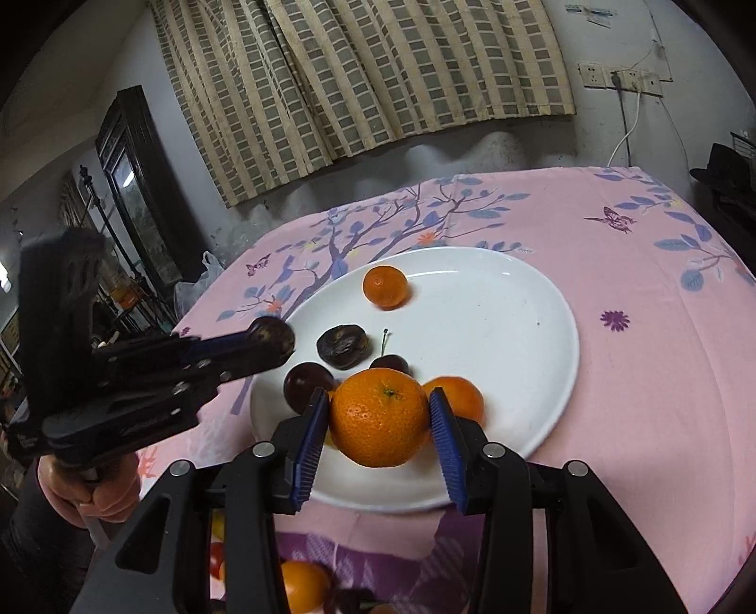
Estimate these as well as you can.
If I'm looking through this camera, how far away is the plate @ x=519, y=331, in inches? About 8.2 in
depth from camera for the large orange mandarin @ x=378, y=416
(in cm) About 10.8 cm
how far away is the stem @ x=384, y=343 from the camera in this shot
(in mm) About 257 mm
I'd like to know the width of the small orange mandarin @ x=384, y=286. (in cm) About 4.8 cm
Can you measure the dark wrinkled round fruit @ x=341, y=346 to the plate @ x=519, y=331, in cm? About 14.3 cm
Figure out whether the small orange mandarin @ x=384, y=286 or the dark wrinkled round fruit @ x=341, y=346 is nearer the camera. The dark wrinkled round fruit
